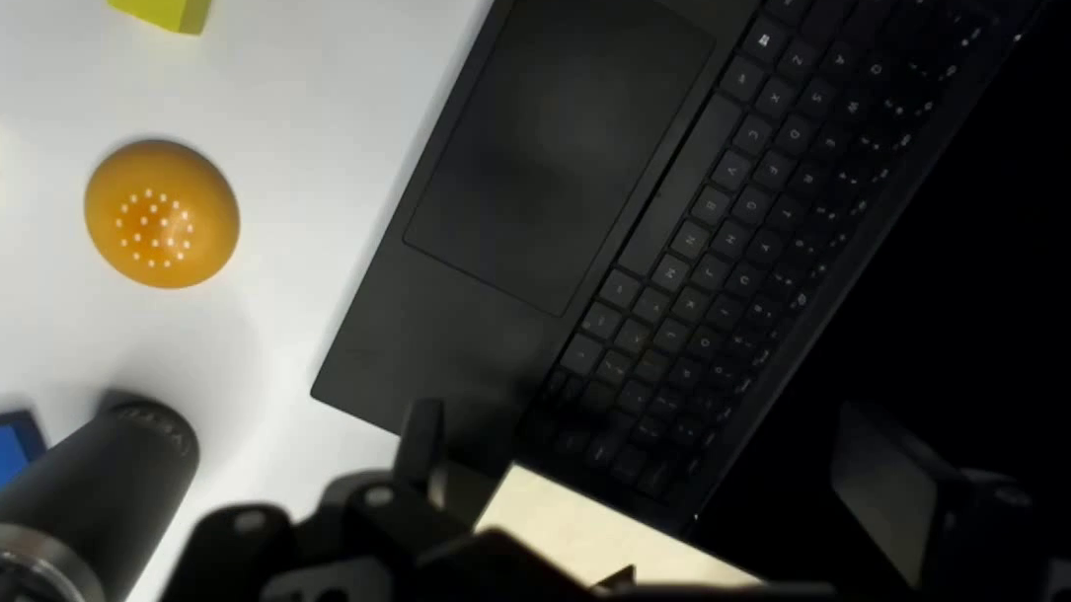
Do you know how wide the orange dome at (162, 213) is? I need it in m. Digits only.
0.069
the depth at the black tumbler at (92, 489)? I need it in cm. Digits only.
29.8
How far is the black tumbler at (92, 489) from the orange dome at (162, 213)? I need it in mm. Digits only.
127
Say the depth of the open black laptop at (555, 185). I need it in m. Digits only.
0.348
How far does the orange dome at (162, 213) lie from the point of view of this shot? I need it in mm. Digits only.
335
